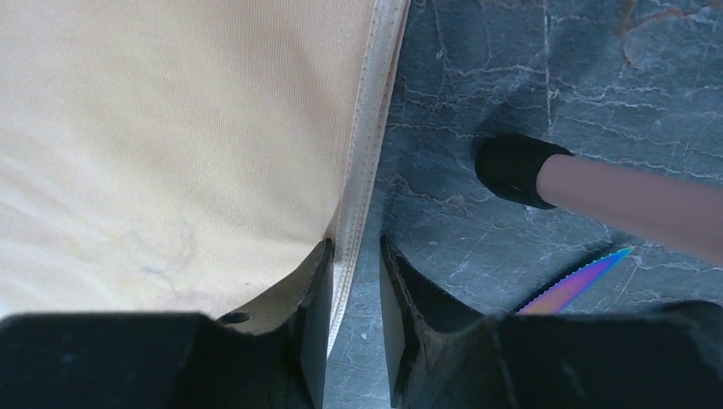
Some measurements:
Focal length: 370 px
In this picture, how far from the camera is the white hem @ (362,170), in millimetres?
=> Approximately 128 mm
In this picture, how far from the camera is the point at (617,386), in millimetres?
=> Approximately 30 mm
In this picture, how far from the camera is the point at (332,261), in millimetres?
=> Approximately 133 mm
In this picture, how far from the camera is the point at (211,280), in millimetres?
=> Approximately 168 mm
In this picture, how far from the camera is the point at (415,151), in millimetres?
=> Approximately 123 mm
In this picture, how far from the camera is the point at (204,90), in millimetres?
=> Approximately 111 mm
